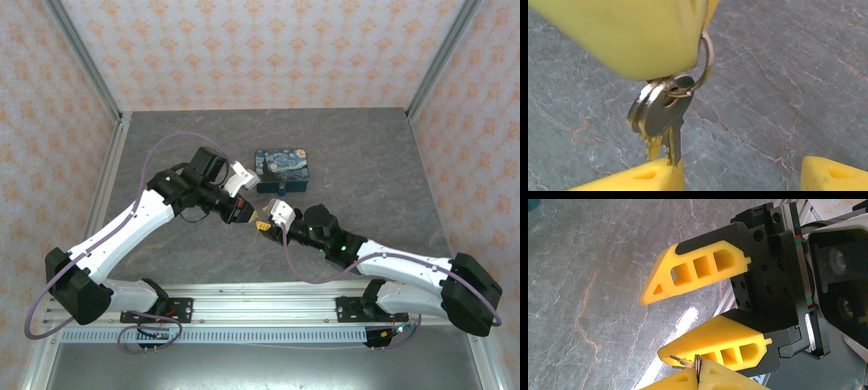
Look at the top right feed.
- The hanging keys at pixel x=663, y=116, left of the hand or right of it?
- Relative to the gripper, the hanging keys at pixel x=663, y=116 is on the left.
